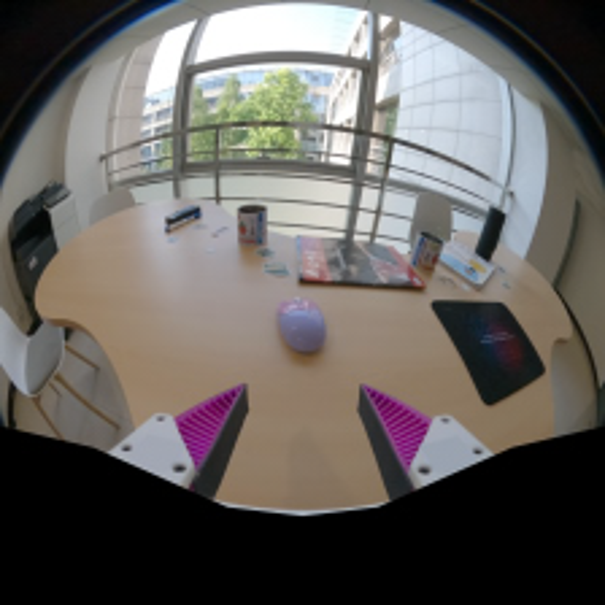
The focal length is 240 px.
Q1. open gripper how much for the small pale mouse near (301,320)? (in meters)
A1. 0.058

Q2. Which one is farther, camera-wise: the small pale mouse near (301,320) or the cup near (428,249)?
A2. cup

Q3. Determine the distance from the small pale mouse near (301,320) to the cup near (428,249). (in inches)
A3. 15.1

